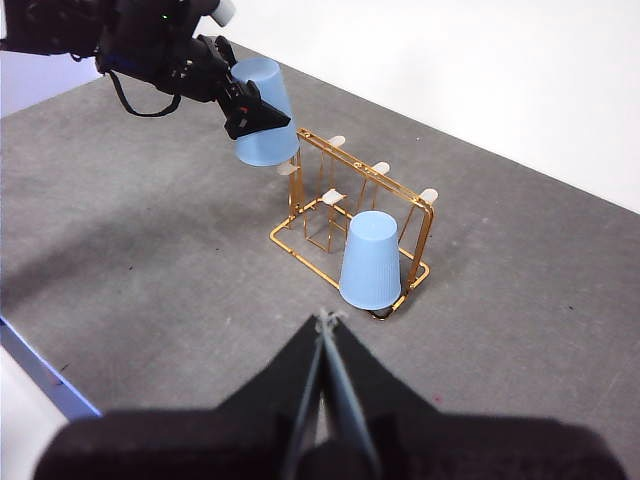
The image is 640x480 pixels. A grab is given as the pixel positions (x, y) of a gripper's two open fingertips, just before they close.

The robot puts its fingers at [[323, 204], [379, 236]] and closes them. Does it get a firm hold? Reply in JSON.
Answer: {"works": false, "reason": "finger_hits_object"}

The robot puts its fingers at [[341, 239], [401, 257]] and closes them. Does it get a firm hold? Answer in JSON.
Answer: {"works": true}

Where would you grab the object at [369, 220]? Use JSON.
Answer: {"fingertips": [[337, 243], [406, 258]]}

